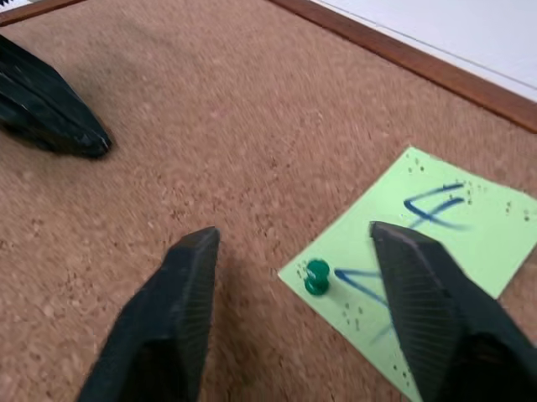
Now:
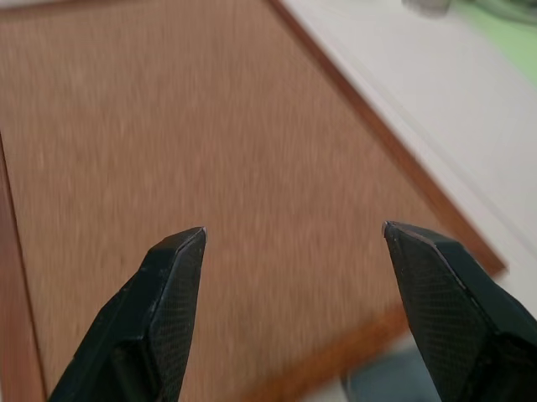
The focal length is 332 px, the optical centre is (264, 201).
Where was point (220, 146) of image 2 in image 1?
[215, 186]
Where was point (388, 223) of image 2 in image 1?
on the gripper
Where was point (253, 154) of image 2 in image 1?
[276, 185]
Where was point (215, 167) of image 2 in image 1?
[214, 224]
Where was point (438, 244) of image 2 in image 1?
on the gripper
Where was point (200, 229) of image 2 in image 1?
on the gripper
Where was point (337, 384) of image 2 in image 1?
out of view
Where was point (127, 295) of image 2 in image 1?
on the gripper
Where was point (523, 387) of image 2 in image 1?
on the gripper
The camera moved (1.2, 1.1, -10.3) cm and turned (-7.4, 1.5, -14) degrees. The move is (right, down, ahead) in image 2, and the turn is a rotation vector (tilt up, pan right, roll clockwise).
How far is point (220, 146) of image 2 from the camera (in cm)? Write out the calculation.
Match in image 1: (215, 186)
Lens distortion: small
With the camera's turn undone = (215, 186) rotated by (7.4, -1.5, 14) degrees = (216, 130)
Shift in y = 130 − 146 = -16 px
Pixels from centre = 130 − 201 = -71 px
Depth = (focal length × move down − pixels from centre × move ahead) / shift = (332 × 1.1 − (-71) × (-10.3)) / (-16) = (365.2 − 731.3) / (-16) = -366.1 / (-16) = 22.9 cm
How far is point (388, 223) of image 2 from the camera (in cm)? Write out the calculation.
Match in image 1: it moves with the camera, so can't triangulate
Depth by eye ≈ 10.3 cm
